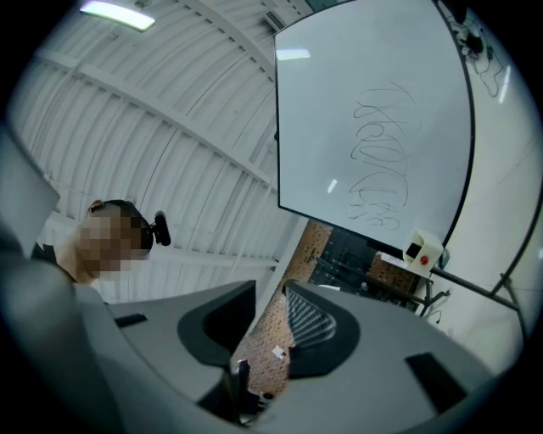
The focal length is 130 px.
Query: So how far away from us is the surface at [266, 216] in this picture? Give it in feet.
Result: 8.5 ft
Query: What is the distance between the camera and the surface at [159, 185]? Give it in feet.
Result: 4.0 ft
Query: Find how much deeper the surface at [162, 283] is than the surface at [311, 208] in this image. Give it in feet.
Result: 2.5 ft
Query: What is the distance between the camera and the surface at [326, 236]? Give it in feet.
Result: 8.4 ft
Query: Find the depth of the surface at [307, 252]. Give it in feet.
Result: 9.0 ft
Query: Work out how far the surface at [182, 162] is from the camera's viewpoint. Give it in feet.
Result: 4.3 ft
